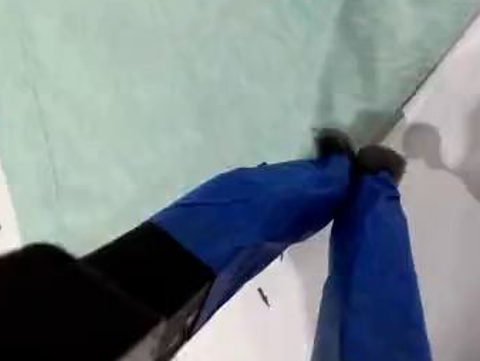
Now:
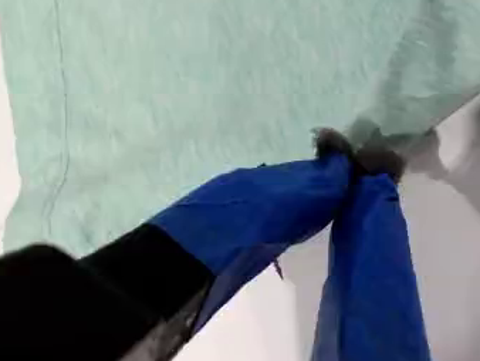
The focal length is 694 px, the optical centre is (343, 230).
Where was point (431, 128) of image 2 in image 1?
[378, 137]
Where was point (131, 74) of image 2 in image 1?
[107, 143]
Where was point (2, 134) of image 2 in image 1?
[5, 219]
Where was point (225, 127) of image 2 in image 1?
[195, 174]
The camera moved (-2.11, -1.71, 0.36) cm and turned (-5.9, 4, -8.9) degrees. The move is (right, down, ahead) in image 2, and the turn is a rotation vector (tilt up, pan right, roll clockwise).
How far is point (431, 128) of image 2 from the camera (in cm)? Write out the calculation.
In image 1: (378, 137)
Lens distortion: small
Without the rotation = (378, 137) rotated by (5.9, -4, 8.9) degrees = (350, 66)
Shift in x = 350 - 431 = -81 px
Pixels from centre = 350 - 343 = 7 px
Depth = (focal length × move right - pixels from centre × move ahead) / shift = (694 × (-2.11) - 7 × 0.36) / (-81) = (-1464.34 - 2.52) / (-81) = -1466.86 / (-81) = 18.1 cm
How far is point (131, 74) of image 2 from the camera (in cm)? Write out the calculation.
In image 1: (107, 143)
Lens distortion: small
Without the rotation = (107, 143) rotated by (5.9, -4, 8.9) degrees = (69, 25)
Shift in x = 69 - 131 = -62 px
Pixels from centre = 69 - 343 = -274 px
Depth = (focal length × move right - pixels from centre × move ahead) / shift = (694 × (-2.11) - (-274) × 0.36) / (-62) = (-1464.34 - (-98.64)) / (-62) = -1365.7 / (-62) = 22.0 cm
